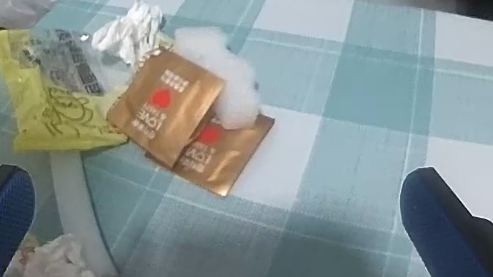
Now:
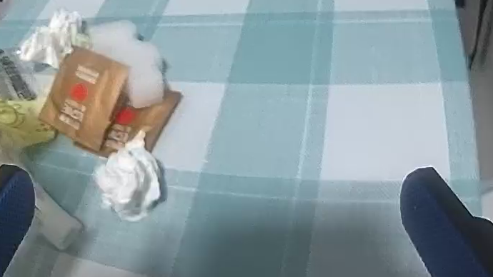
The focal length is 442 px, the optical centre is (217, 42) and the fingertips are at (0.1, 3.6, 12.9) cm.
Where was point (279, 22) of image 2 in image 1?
[378, 59]
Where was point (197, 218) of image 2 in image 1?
[282, 261]
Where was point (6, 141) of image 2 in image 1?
[66, 139]
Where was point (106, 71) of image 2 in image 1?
[197, 81]
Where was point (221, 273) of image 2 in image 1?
out of view
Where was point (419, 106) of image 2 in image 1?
out of view
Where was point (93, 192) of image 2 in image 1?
[165, 215]
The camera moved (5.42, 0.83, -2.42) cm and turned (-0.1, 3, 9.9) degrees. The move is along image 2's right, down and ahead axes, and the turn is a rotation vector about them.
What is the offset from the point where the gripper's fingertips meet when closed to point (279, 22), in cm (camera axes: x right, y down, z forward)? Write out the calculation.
In image 1: (378, 59)
Lens distortion: too large to triangulate
Estimated depth ≈ 33.7 cm
Right of the camera = (x − centre x) × depth ÷ focal length = (279 − 217) × 33.7 ÷ 442 = 4.7 cm
Down from the camera = (y − centre y) × depth ÷ focal length = (22 − 42) × 33.7 ÷ 442 = -1.5 cm
From the fingertips = (right, down, depth) − fingertips = (4.7, -1.5, 33.7) − (0.1, 3.6, 12.9) = (4.6, -5.1, 20.8) cm
If I closed now, would that point be between the fingertips? no
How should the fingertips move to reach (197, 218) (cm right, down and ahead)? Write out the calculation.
In image 1: (282, 261)
Lens distortion: too large to triangulate
Estimated depth ≈ 23.6 cm
Right of the camera ≈ -1.1 cm
Down from the camera ≈ 9.9 cm
From the fingertips = (right, down, depth) − fingertips = (-1.1, 9.9, 23.6) − (0.1, 3.6, 12.9) = (-1.2, 6.3, 10.7) cm
If I closed now, would that point be between the fingertips? no
